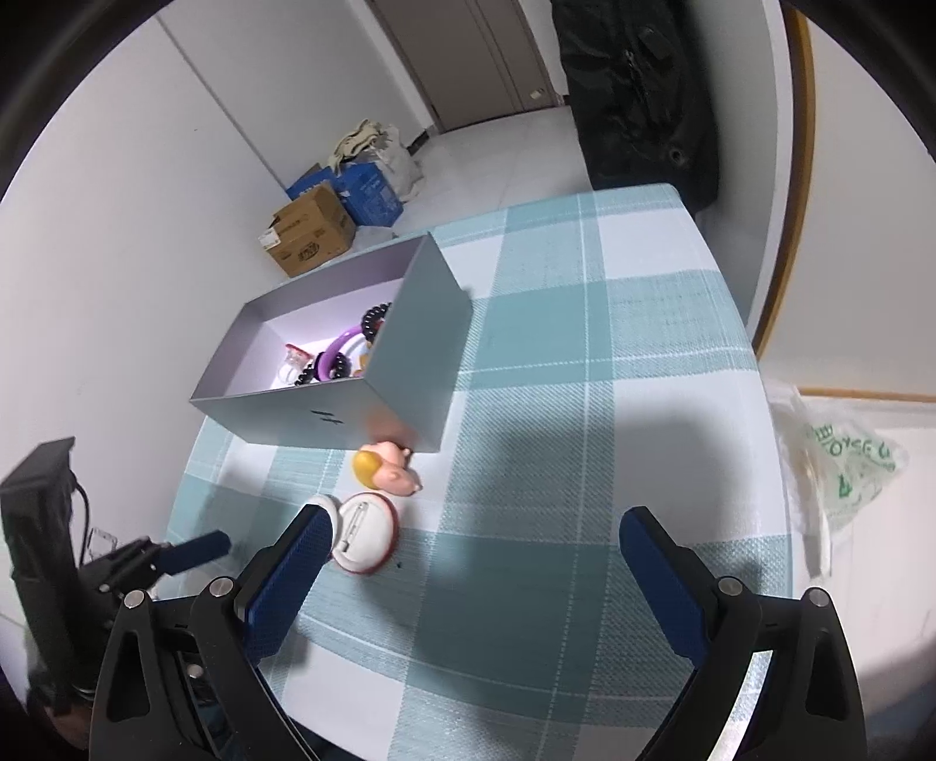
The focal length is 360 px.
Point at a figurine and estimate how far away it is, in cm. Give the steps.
Position in the image: (378, 466)
Edges: (376, 444), (391, 493)
Apparent size = √((391 - 376)² + (493 - 444)²) = 51 px
Actual size ≈ 2.4 cm
Depth = focal length × actual size / apparent size = 360 × 2.4 / 51 = 16.9 cm
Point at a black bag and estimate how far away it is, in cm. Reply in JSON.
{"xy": [644, 144], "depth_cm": 27.7}
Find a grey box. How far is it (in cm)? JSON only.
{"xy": [401, 397], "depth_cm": 14.8}
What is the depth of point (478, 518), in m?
0.149
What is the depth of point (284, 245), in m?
0.986
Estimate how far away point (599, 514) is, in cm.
13.1
